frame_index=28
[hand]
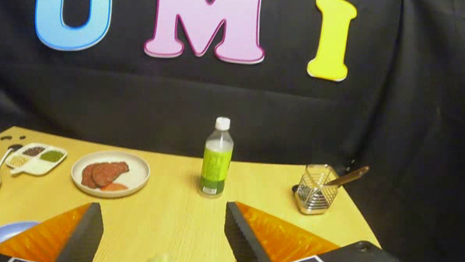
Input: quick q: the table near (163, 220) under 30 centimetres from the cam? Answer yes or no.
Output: No
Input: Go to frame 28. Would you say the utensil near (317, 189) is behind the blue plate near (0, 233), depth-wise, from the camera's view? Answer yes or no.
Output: Yes
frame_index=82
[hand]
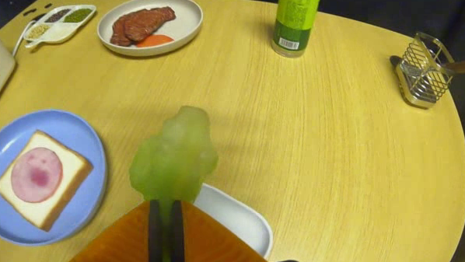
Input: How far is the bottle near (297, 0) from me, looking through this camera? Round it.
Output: 31 centimetres
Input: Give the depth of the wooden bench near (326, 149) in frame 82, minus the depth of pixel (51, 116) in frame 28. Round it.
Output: -44 centimetres
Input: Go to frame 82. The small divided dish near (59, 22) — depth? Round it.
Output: 42 centimetres
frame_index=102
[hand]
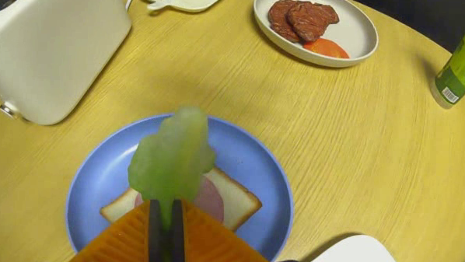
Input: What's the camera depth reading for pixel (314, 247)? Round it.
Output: 22 centimetres
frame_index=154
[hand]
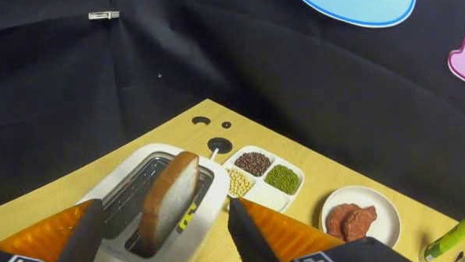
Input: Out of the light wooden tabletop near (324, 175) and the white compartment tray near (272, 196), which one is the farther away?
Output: The light wooden tabletop
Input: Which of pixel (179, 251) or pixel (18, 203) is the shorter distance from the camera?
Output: Pixel (179, 251)
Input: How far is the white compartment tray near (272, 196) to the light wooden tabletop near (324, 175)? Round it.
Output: 17 centimetres
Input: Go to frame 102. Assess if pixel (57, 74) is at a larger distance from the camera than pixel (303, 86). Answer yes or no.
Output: No
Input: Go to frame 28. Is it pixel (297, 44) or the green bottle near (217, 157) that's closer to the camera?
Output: The green bottle near (217, 157)
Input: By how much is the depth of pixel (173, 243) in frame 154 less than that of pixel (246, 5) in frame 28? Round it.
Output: 44 centimetres
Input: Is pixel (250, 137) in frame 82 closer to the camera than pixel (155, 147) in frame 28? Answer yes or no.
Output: Yes
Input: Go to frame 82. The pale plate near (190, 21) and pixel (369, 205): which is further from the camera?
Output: The pale plate near (190, 21)
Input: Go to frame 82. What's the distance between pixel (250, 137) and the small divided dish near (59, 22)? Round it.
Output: 50 centimetres
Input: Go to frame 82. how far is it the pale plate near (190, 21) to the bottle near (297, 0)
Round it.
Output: 22 centimetres
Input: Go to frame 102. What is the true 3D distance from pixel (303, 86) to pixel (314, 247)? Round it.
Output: 22 centimetres
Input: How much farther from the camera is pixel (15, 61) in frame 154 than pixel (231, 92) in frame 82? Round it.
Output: 12 centimetres
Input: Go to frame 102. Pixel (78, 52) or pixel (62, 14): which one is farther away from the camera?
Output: Pixel (78, 52)
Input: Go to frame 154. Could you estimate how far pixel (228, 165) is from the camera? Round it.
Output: 50 centimetres
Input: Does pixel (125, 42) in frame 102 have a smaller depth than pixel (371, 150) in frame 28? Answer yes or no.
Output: Yes
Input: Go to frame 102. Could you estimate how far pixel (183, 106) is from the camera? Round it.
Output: 29 centimetres
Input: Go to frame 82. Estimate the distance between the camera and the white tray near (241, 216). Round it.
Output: 25 centimetres
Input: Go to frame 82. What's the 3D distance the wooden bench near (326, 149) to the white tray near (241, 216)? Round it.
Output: 14 centimetres
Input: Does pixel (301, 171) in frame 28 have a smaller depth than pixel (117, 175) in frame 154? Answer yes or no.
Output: No
